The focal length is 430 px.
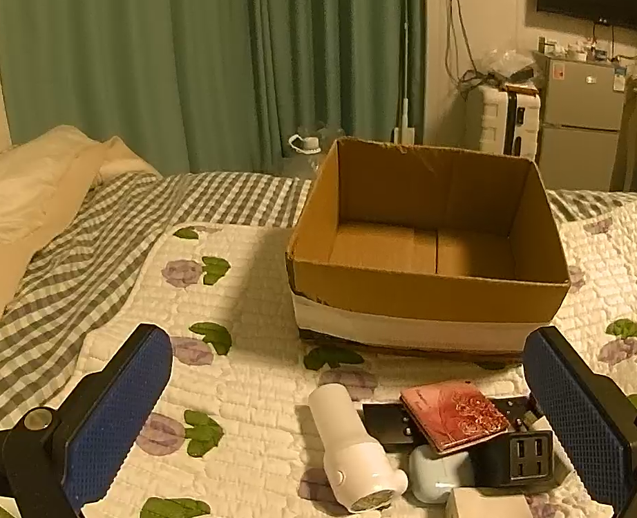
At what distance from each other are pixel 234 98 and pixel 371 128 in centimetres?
75.1

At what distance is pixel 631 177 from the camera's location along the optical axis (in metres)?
1.789

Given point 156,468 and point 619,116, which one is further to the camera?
point 619,116

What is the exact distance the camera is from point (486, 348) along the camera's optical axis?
13.26 inches

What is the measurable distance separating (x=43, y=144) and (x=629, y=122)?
2387mm

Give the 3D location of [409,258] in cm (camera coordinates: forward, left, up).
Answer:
(45.5, -9.8, 0.0)

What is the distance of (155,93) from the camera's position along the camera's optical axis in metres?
1.326

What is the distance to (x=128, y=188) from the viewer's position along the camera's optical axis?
2.130ft

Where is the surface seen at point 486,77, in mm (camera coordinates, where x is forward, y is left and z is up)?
(1691, -760, 808)

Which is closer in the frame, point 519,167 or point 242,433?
point 242,433

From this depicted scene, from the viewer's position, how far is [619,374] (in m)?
0.311

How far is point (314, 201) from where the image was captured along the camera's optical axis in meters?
0.371

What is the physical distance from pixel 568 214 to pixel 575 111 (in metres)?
1.368

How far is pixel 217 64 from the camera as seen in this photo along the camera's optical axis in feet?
5.710

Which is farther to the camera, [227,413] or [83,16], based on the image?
[83,16]

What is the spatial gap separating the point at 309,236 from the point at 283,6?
204.9 cm

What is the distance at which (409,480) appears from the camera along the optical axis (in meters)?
0.278

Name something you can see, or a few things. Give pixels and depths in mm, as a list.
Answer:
- black USB charger (517, 457): 238 mm
- red patterned case (456, 414): 300 mm
- light blue case (435, 474): 268 mm
